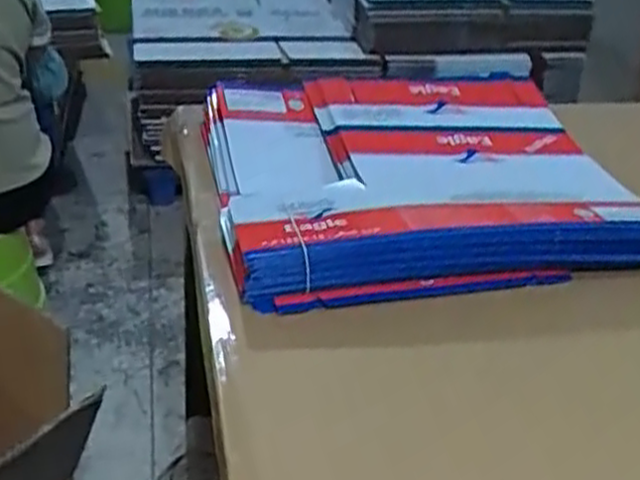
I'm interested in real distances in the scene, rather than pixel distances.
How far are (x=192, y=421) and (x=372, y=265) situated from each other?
0.53 meters

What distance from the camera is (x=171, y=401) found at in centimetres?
148.4

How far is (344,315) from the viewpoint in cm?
56.3

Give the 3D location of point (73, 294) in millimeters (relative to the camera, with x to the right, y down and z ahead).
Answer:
(-541, 119, 1675)

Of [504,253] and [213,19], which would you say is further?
[213,19]

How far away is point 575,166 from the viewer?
0.71 metres

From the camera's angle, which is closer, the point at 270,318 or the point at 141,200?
the point at 270,318

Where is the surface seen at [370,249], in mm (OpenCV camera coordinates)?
(37, 7, 551)

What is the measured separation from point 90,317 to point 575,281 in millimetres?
1285

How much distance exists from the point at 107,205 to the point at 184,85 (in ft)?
1.17

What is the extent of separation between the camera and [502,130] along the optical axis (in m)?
0.75

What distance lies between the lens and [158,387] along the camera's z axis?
4.888 feet

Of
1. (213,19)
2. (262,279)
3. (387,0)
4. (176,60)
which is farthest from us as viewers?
(213,19)

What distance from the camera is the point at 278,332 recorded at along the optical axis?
547 mm

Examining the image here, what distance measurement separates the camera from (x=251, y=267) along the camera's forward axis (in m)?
0.54

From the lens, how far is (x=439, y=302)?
583 millimetres

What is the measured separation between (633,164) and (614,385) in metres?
0.24

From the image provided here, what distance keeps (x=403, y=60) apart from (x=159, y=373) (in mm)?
1071

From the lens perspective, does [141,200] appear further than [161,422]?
Yes

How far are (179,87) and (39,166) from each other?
661 mm

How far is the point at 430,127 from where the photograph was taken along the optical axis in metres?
0.74

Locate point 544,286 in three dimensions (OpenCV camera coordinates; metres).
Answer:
(0.178, 0.037, 0.605)

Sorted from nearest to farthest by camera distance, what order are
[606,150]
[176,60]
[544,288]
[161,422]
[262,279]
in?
[262,279] → [544,288] → [606,150] → [161,422] → [176,60]
